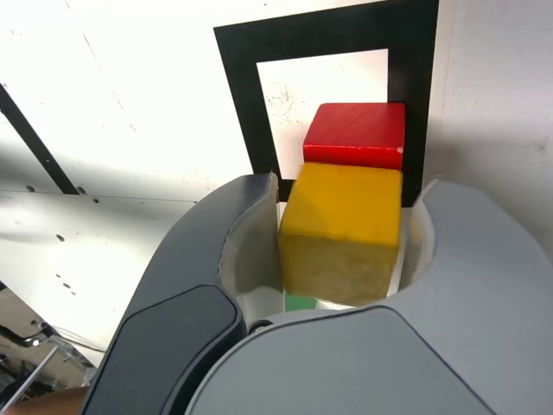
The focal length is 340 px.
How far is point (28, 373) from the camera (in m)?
4.118
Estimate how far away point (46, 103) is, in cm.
22.8
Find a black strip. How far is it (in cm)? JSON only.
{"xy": [53, 164], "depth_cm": 27.1}
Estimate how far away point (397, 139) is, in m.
0.133
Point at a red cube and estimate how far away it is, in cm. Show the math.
Position in the image: (350, 134)
Edge pixels: (310, 129), (403, 137)
Span in pixels = √((403 − 310)² + (137 − 129)²) = 93 px
True span ≈ 4.0 cm
Distance from the camera = focal length × true span ÷ span in pixels = 340 × 4.0 ÷ 93 = 14.6 cm
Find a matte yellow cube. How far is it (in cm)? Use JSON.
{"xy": [339, 237], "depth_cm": 11.2}
